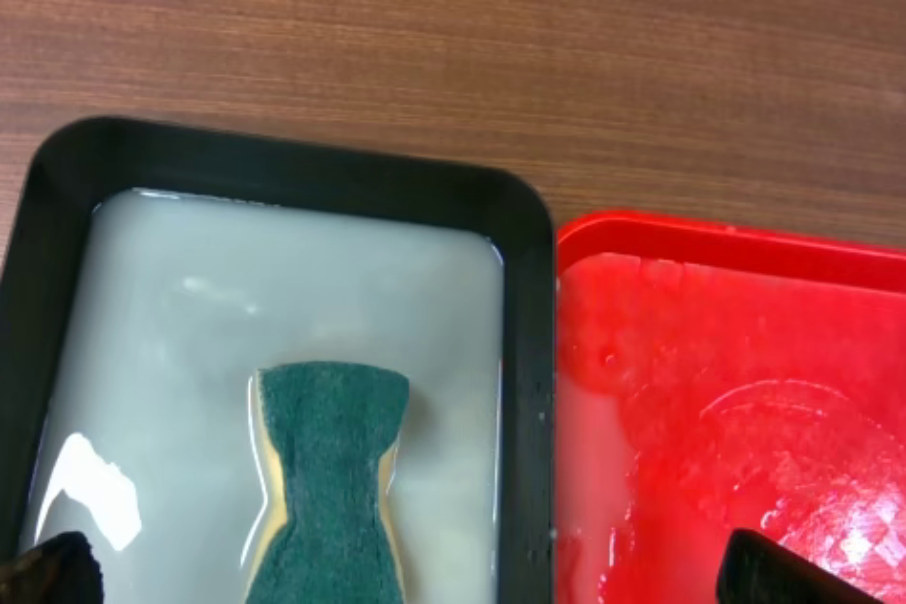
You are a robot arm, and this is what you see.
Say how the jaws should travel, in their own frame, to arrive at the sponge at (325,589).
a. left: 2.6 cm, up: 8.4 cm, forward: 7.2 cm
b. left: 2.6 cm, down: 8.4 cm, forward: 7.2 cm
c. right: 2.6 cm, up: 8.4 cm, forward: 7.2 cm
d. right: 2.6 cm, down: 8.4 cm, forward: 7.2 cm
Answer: b
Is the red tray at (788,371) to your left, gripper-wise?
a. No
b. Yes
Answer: a
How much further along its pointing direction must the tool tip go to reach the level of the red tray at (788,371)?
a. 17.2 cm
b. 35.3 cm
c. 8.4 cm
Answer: a
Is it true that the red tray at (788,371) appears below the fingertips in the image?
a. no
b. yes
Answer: a
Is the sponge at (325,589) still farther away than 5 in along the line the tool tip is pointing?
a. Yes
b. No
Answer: b
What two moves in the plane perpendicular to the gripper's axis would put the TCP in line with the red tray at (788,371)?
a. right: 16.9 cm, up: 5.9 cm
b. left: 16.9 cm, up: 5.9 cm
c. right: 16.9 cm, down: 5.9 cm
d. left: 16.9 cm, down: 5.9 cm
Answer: c
